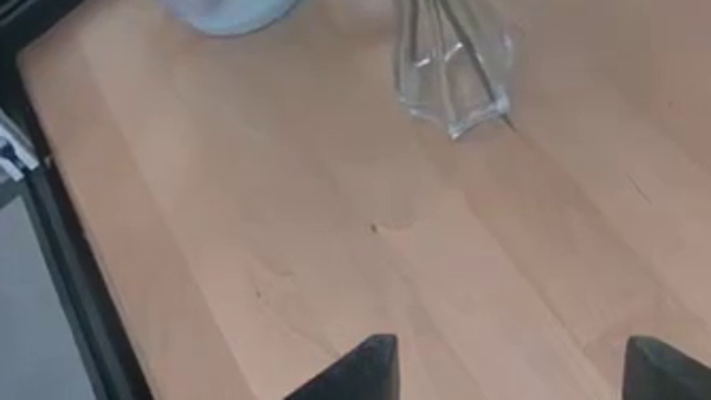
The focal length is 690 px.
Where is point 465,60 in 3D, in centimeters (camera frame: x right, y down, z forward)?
(6.0, -7.4, 36.9)

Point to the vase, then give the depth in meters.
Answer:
[452,39], 0.377 meters

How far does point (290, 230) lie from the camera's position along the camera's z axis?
0.367 meters

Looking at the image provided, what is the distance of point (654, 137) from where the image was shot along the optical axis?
309 millimetres

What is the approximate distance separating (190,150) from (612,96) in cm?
23.9

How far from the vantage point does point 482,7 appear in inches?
14.91

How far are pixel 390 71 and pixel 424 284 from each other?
0.127m

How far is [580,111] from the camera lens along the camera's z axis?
0.329 meters

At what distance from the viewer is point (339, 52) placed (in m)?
0.405

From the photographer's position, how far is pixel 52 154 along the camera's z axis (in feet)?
1.526

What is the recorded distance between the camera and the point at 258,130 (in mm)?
404

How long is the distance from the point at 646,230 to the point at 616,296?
0.033 m

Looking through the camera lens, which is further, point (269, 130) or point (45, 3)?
point (45, 3)

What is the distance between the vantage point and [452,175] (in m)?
0.343

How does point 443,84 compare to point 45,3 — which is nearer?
point 443,84

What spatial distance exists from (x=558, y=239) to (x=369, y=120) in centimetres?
12.6

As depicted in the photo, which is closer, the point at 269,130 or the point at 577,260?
the point at 577,260

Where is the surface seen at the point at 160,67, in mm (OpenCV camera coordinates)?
(-120, -82, 456)
